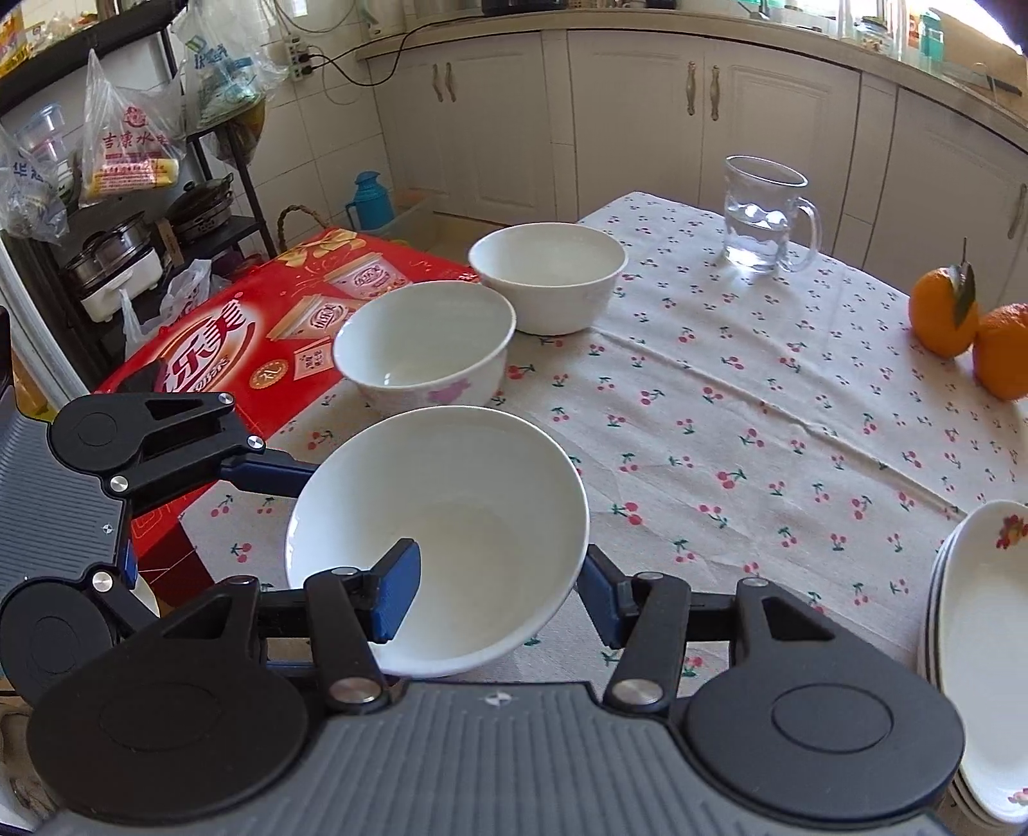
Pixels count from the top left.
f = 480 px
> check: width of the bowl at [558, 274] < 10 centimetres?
Yep.
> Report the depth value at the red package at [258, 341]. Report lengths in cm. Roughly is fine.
44 centimetres.
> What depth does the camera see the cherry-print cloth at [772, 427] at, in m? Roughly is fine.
0.26 metres.
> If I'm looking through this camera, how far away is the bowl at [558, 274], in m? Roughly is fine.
0.36 metres.
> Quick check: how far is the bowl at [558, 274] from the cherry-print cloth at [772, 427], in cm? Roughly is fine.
20 centimetres.
